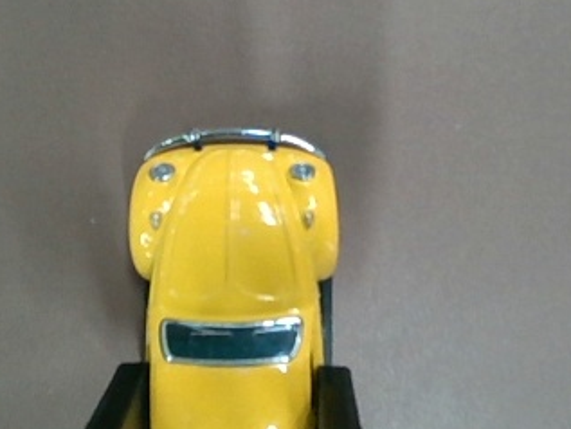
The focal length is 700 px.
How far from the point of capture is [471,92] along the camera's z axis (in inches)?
6.39

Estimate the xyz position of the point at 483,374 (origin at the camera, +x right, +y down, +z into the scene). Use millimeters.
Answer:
(50, 40, 180)

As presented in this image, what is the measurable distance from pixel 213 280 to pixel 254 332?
1.3 cm

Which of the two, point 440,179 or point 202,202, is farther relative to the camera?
point 440,179

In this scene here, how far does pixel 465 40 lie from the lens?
15.9 cm

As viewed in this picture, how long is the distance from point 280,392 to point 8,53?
9.6 cm

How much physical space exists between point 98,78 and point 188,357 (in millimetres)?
66

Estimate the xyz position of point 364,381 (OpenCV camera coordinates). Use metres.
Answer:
(0.020, 0.041, 0.179)

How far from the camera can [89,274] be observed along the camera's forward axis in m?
0.17

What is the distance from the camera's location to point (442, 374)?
0.18 meters

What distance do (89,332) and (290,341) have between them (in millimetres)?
56

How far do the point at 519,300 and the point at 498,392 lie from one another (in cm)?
2.5

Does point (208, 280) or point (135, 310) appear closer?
point (208, 280)

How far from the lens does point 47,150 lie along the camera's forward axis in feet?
0.53

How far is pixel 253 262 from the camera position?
0.14 meters

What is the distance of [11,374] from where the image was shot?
173mm

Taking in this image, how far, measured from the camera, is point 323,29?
0.16m

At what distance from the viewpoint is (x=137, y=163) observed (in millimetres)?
163

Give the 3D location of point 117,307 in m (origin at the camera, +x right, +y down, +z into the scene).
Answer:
(-0.041, 0.022, 0.171)

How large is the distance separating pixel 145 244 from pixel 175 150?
2.1 cm

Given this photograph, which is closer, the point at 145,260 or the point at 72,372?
the point at 145,260
